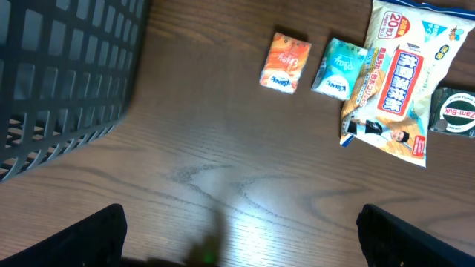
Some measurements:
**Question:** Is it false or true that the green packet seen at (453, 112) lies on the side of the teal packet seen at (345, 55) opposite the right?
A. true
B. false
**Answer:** B

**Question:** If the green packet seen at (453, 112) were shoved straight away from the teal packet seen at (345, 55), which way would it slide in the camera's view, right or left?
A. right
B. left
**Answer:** A

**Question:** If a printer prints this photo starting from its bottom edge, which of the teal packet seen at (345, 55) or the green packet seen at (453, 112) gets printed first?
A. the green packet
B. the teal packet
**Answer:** A

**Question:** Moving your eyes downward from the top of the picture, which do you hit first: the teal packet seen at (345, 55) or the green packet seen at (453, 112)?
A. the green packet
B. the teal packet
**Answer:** B

